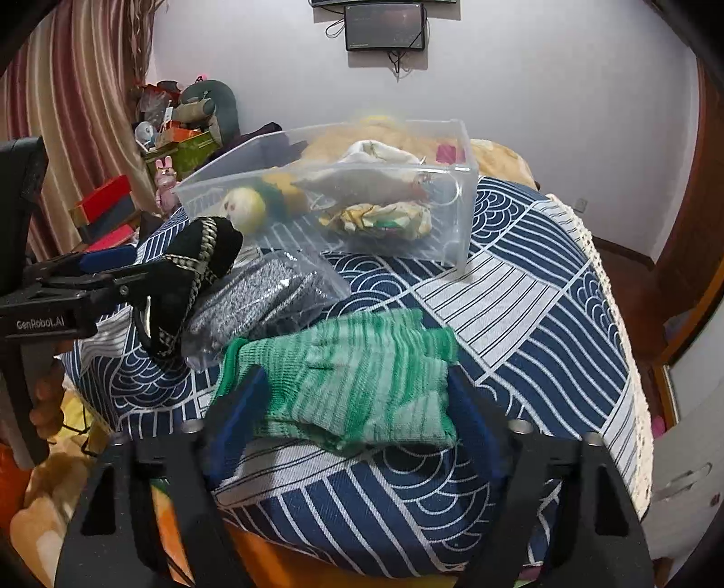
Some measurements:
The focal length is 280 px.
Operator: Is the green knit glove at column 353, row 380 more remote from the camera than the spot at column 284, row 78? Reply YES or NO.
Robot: NO
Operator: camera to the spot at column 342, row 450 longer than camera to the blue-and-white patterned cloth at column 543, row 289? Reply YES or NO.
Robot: NO
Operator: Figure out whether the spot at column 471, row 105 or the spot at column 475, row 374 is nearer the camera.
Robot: the spot at column 475, row 374
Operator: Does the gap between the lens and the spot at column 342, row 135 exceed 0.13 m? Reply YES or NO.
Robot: YES
